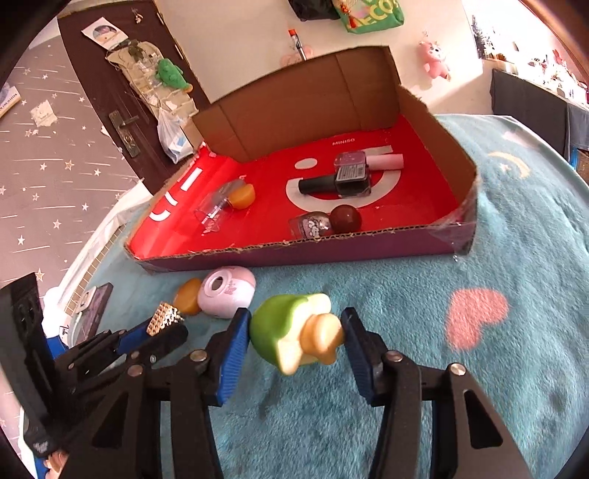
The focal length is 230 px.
the green-and-cream plastic toy at (298, 337) depth (meters) ... 0.095
camera-to-surface at (153, 380) distance (meters) ... 0.061
depth of the red-lined cardboard tray at (423, 241) (meters) ... 0.123
distance camera to the surface at (360, 435) (meters) ... 0.089
the surface at (474, 366) depth from viewpoint (meters) ... 0.085
range offset the surface at (394, 168) behind the surface at (156, 327) (meters) ... 0.063
nearest pick (the surface at (462, 294), the surface at (201, 381)) ... surface at (201, 381)
the green-and-cream plastic toy at (298, 337) to the red-lined cardboard tray at (423, 241) straight line (meters) ... 0.094
